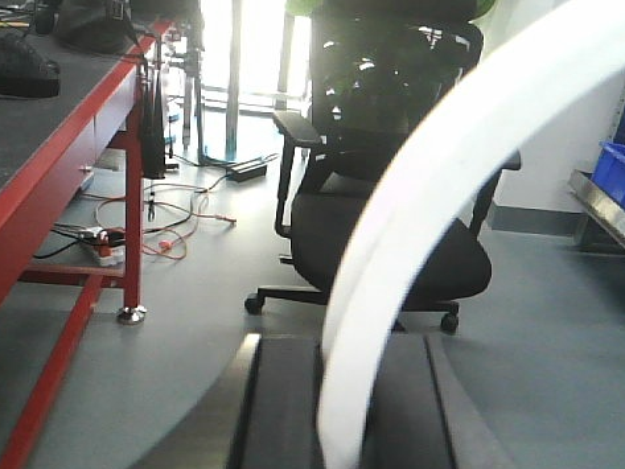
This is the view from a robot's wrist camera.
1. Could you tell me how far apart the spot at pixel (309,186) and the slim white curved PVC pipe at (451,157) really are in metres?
1.77 meters.
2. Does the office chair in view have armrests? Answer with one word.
Yes
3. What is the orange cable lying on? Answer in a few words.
The grey floor
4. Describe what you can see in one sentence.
A white curved tube-like object passes close in front of the camera above dark gripper fingers, with a black office chair, a red-framed workbench and cables on a grey floor behind it.
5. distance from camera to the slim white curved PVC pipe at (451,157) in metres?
0.08 meters.
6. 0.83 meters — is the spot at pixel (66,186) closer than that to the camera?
No.
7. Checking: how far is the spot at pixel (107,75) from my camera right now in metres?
1.37 meters.
